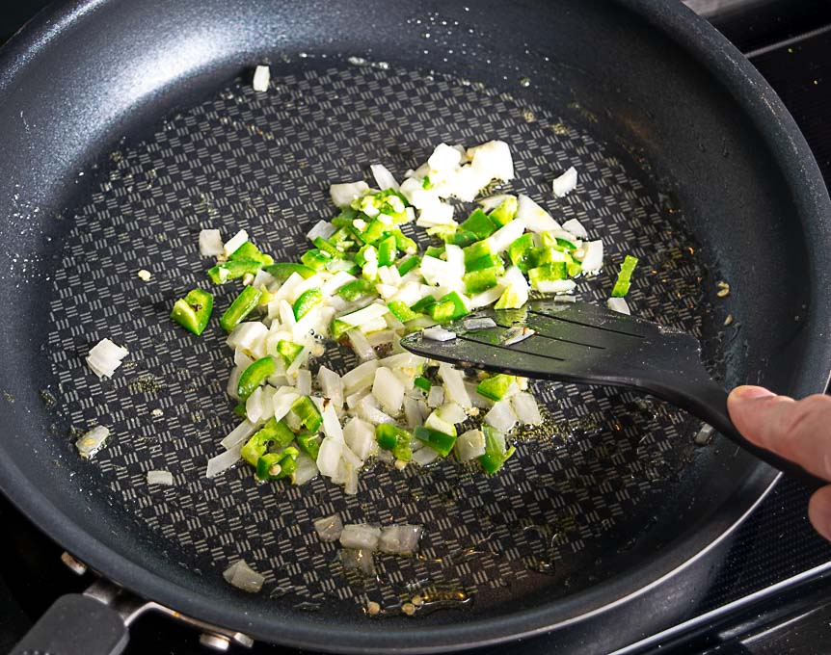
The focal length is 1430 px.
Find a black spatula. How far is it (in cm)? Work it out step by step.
Position in the image: (598, 358)
Edges: (404, 338), (826, 483)
Size in the image = sqrt((826 - 404)**2 + (483 - 338)**2) = 446 px
Real size ~ 16.5 cm
Distance from the camera = focal length * real size / size in the image = 1430 * 16.5 / 446 = 52.9 cm
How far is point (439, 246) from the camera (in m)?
0.61
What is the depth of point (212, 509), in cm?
54.6
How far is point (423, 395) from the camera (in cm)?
56.7
